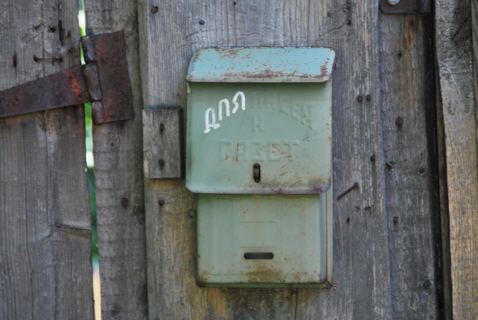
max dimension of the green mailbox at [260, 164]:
37.8 centimetres.
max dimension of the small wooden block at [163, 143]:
11.6 centimetres.
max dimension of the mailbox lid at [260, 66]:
23.0 centimetres.
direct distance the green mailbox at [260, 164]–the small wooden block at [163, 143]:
18.5 centimetres.
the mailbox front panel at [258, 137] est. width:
22.5 centimetres.
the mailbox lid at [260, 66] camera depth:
106.2 centimetres.
